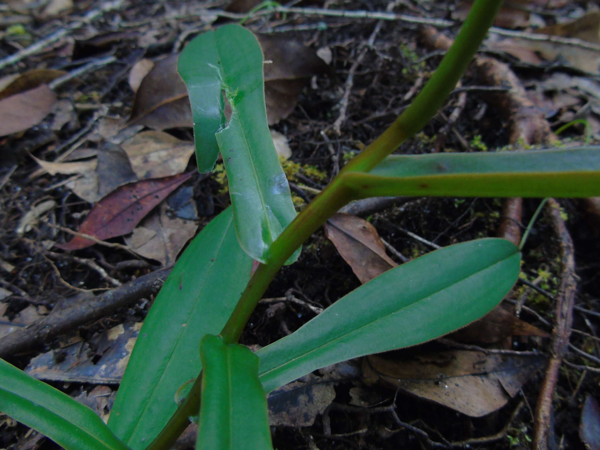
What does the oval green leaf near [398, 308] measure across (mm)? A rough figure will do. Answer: Approx. 28 mm.
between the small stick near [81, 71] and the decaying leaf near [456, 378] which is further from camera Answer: The small stick.
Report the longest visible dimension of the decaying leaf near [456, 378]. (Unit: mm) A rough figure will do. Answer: Approx. 74 mm.
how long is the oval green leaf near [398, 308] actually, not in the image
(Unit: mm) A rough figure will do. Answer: Approx. 103 mm.
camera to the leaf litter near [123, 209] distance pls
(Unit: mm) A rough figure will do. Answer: Approx. 239 mm.
